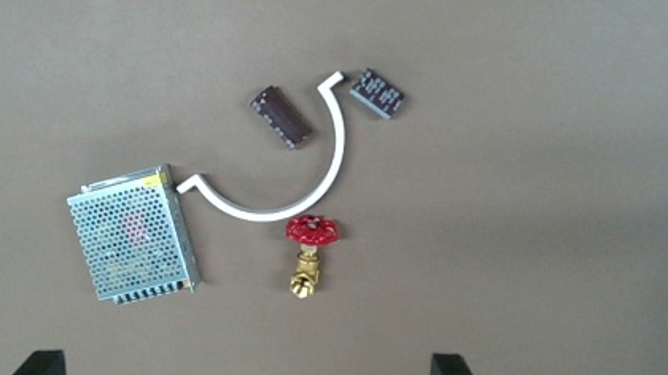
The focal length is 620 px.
- the perforated metal box width (real) (centimetres): 10.3
